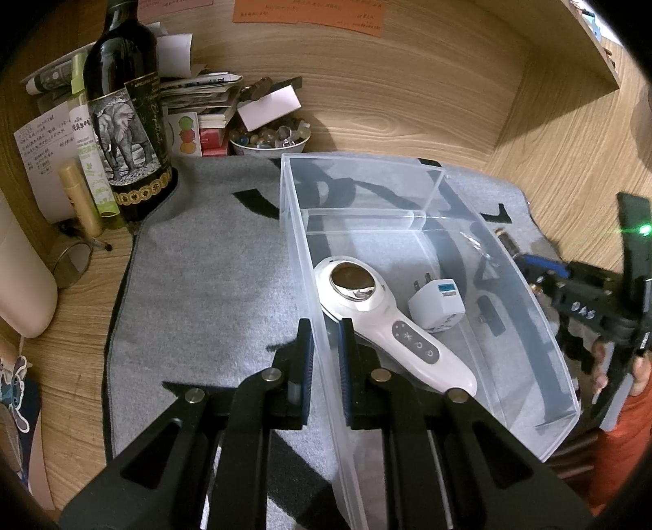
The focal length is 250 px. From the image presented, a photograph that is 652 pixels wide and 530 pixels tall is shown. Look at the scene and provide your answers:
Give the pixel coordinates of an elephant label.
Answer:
[126,122]

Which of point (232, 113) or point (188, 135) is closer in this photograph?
point (188, 135)

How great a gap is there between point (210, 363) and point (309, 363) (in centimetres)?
9.7

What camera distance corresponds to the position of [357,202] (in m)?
0.235

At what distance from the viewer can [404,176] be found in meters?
0.218

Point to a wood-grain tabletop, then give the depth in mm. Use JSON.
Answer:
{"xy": [407, 122], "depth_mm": 368}

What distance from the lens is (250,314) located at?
17.7 cm

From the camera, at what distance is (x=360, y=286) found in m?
0.162

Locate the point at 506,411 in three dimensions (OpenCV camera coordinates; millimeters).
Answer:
(151, 124, 140)

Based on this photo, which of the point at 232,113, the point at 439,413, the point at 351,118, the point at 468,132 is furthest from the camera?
the point at 468,132

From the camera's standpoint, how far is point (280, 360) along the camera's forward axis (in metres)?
0.091

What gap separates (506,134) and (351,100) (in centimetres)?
34.3

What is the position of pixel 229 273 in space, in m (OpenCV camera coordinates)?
(-0.080, 0.008, 0.196)

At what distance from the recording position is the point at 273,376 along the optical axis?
0.077 m

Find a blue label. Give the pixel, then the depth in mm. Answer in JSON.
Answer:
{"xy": [446, 288], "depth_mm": 169}

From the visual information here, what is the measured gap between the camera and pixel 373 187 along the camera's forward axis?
22.3cm

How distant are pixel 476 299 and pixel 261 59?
1.269 ft

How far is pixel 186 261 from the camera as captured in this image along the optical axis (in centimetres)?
19.5

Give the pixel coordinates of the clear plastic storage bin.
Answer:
[542,326]

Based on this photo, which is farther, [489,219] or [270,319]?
[489,219]

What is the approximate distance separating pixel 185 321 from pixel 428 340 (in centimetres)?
17.8
